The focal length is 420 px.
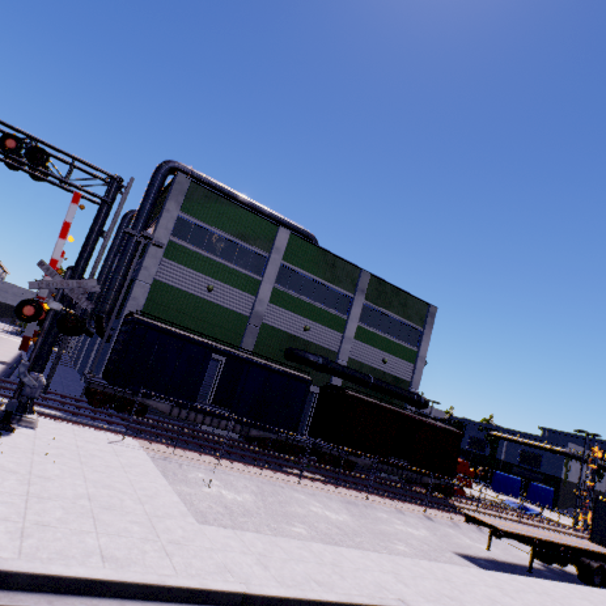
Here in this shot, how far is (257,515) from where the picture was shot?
13.6 metres

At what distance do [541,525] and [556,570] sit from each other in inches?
689

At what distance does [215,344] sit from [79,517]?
14.5 meters

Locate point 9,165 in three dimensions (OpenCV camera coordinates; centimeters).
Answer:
(-1008, -472, 1333)

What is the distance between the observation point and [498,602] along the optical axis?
11753 mm

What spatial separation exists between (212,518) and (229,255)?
19294 millimetres

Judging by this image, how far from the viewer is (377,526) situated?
17.9 metres

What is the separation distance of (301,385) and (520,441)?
67.4 meters

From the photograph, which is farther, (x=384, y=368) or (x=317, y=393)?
(x=384, y=368)

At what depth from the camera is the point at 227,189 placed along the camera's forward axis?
2916 cm

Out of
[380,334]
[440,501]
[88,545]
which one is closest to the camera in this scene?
[88,545]

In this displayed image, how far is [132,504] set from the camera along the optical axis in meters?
9.31

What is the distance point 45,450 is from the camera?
428 inches

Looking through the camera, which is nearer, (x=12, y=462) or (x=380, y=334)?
(x=12, y=462)

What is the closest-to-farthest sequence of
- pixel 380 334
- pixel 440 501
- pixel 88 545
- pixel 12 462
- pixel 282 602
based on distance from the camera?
pixel 88 545 < pixel 282 602 < pixel 12 462 < pixel 440 501 < pixel 380 334

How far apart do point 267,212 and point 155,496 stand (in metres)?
23.5

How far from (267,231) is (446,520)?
2078 centimetres

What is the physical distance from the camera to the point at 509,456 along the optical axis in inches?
3145

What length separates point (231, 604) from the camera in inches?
277

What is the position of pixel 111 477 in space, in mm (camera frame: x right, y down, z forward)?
(-5131, 4640, 10697)

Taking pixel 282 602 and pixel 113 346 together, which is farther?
pixel 113 346

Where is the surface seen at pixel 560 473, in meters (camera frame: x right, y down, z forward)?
(40.72, 27.25, 72.23)

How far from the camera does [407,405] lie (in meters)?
36.2
